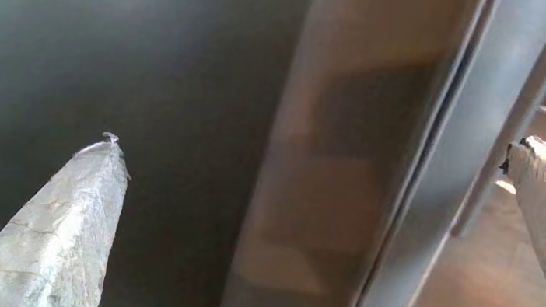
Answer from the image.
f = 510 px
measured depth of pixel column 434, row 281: 95.5 centimetres.
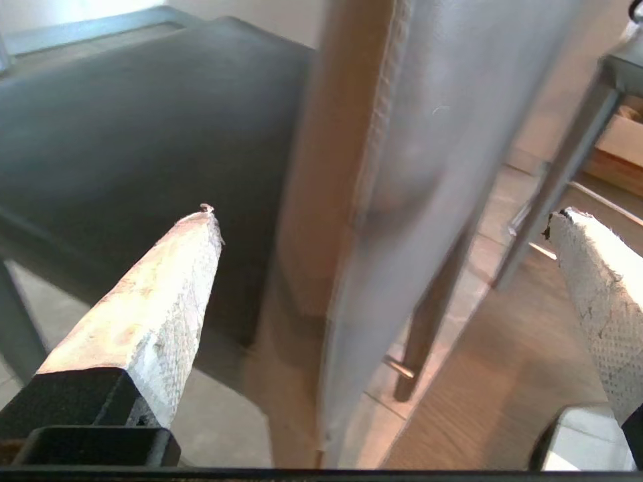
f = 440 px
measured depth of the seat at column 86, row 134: 36.3 centimetres.
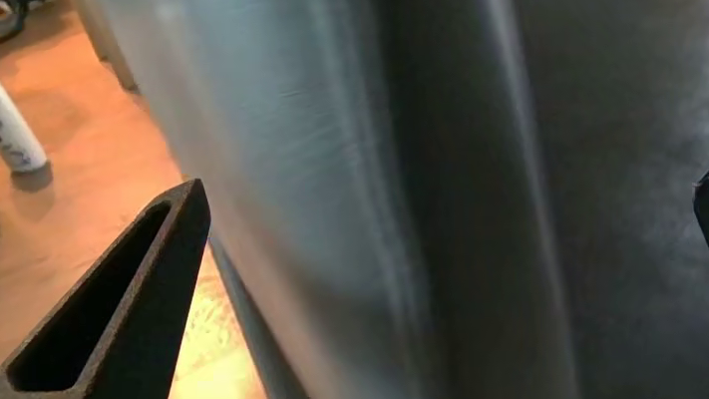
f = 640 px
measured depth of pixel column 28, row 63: 215.2 centimetres.
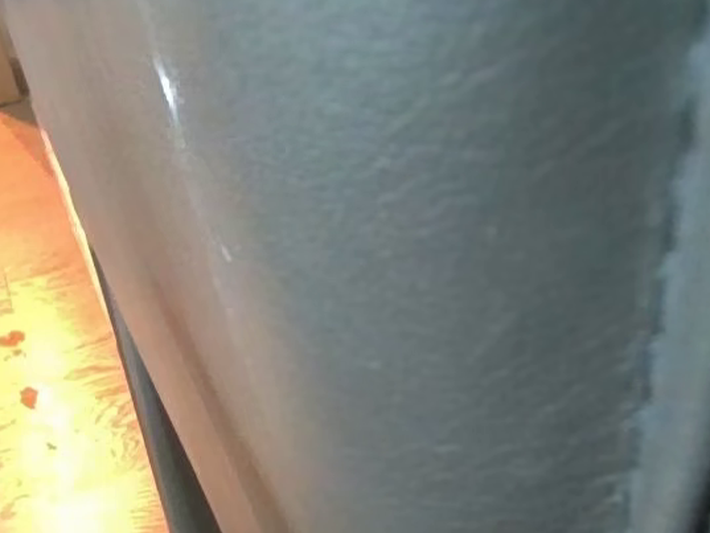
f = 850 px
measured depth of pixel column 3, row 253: 127.3 centimetres.
